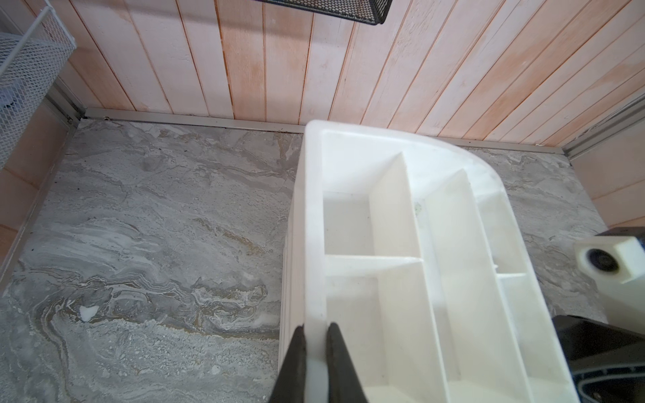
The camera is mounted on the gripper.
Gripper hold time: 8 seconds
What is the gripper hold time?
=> 8 seconds
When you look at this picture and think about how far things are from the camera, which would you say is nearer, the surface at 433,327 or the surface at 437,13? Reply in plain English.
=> Measured from the camera, the closer of the surface at 433,327 and the surface at 437,13 is the surface at 433,327.
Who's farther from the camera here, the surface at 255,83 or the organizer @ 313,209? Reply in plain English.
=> Out of the surface at 255,83 and the organizer @ 313,209, the one further from the camera is the surface at 255,83.
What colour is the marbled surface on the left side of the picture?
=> The marbled surface is grey.
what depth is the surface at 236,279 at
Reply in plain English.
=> The distance between the camera and the surface at 236,279 comes out to 0.335 metres.
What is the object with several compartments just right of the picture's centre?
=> A white divided organizer
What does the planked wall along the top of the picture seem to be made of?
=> It seems to be made of wood.
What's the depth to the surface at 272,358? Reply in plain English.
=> The picture puts the surface at 272,358 at a depth of 0.304 metres.
